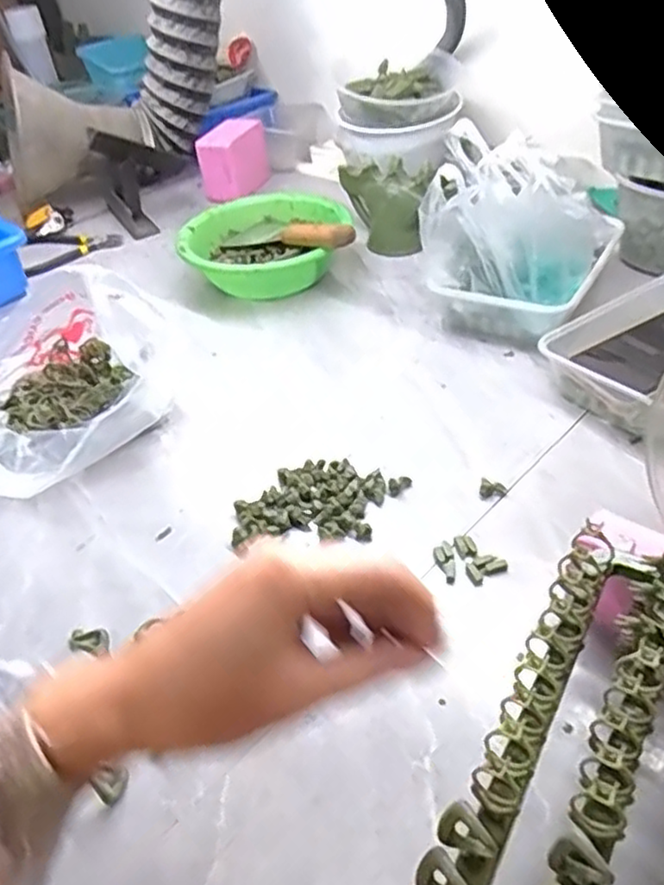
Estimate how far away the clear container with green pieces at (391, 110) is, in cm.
89.8
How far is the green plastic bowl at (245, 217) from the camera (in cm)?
82.3
